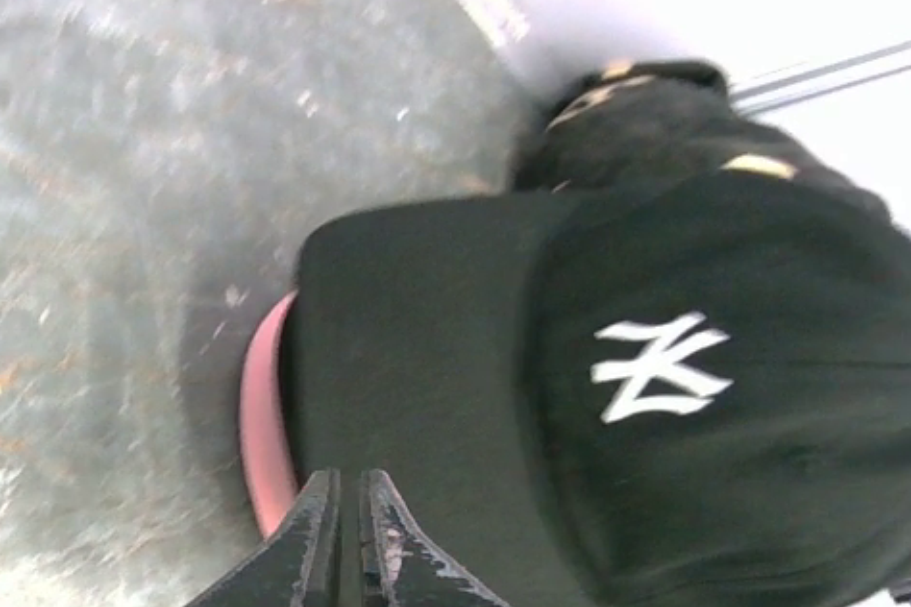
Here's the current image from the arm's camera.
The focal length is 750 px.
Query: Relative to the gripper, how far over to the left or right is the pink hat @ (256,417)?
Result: left: 3.7 cm
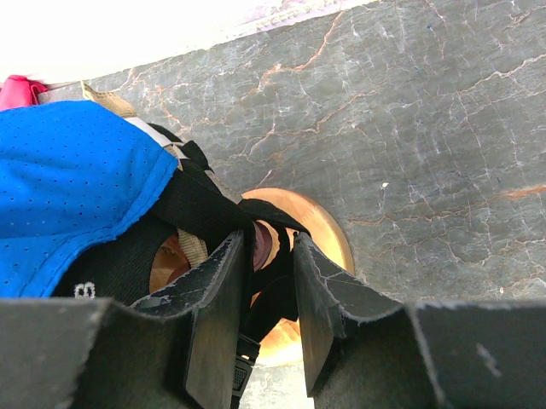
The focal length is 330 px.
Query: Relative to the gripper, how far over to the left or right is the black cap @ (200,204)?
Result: left: 2.6 cm
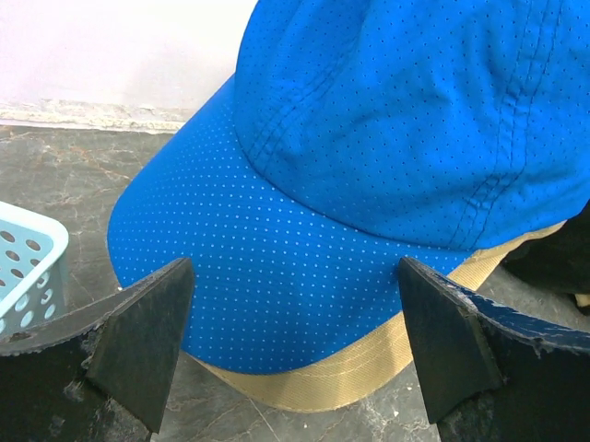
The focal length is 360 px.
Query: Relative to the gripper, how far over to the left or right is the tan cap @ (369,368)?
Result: right: 3.0 cm
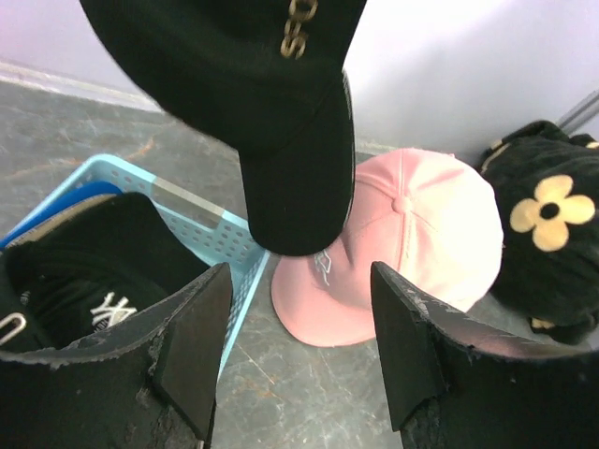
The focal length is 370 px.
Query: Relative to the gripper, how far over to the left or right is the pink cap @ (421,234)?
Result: right: 10.0 cm
